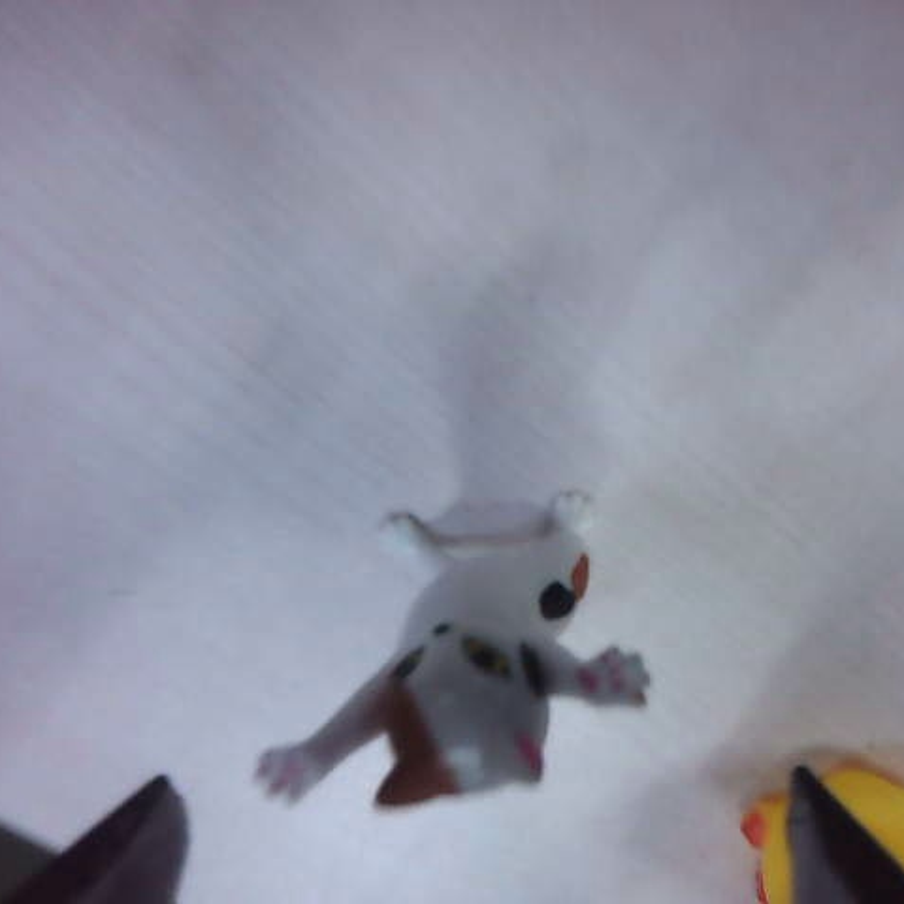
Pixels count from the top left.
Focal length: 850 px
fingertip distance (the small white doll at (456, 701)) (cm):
1.0
